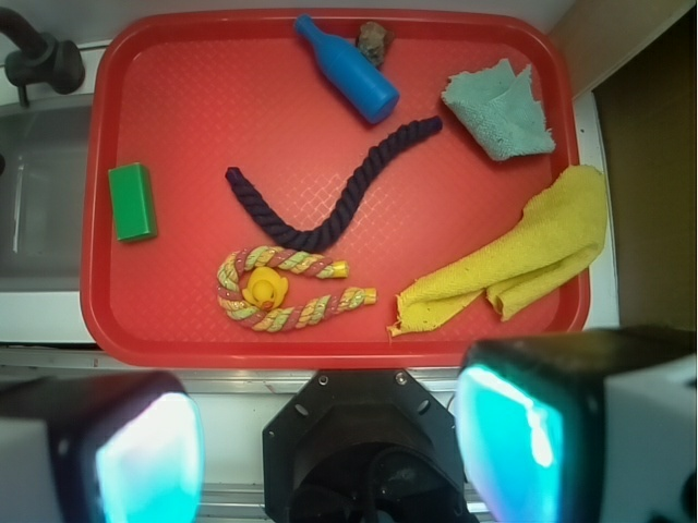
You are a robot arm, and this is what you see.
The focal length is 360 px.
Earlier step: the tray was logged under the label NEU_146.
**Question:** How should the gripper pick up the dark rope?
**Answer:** Grip it firmly near its middle and lift slowly, since it can bend and swing.

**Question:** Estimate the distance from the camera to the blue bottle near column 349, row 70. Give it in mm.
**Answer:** 278 mm

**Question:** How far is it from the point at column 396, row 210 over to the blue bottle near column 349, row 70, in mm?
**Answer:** 117 mm

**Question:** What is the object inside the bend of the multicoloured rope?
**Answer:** A yellow rubber duck

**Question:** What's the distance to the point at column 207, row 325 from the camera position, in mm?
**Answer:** 284 mm

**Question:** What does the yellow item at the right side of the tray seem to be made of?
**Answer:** Soft cloth

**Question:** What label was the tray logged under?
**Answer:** NEU_146

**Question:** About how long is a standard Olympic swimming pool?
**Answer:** 50 metres

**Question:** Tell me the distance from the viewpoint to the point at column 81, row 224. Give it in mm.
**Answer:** 290 mm

